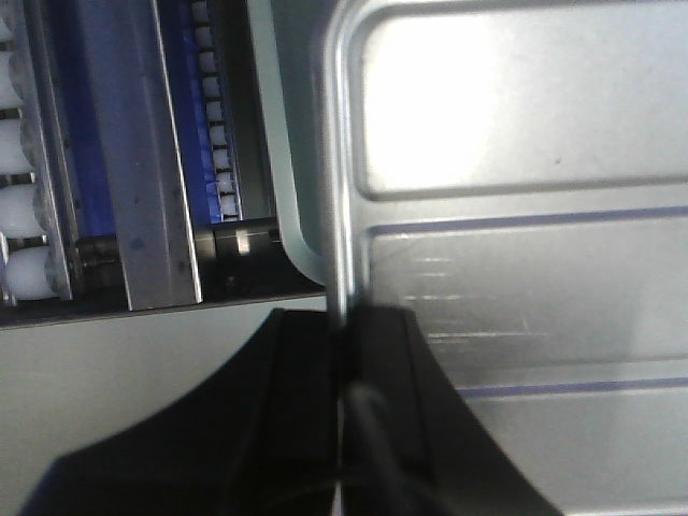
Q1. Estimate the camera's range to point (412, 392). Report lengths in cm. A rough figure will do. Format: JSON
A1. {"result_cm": 8}

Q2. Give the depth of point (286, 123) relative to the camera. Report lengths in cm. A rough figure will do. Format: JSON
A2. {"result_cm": 25}

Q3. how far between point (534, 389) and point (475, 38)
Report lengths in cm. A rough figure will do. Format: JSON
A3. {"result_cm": 9}

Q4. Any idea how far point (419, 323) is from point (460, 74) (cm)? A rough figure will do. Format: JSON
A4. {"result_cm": 6}

